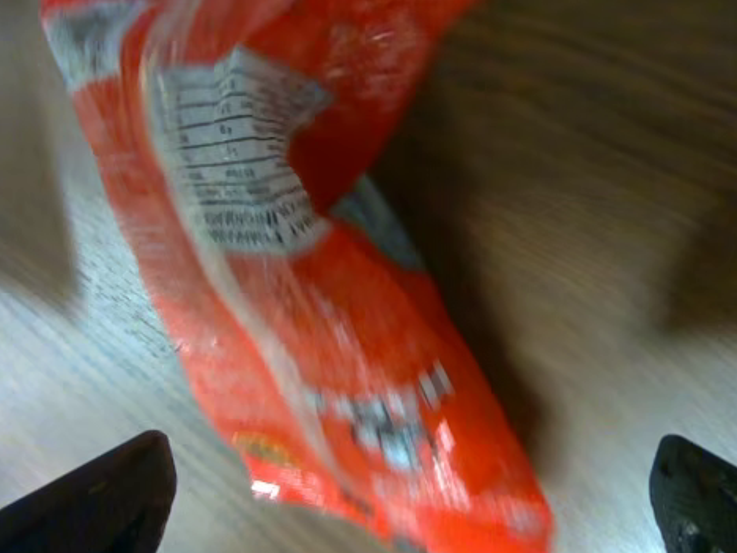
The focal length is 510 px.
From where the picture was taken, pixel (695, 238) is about 4 inches away.
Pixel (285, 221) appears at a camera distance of 4 inches.
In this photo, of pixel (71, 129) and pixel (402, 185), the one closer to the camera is pixel (402, 185).
